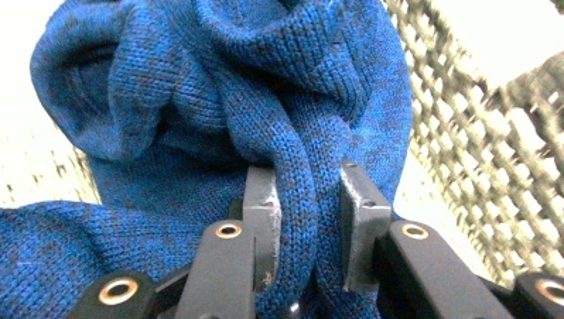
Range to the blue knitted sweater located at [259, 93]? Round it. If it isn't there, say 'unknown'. It's 9 cm away.
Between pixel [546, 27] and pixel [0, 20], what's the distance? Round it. I get 39 cm.
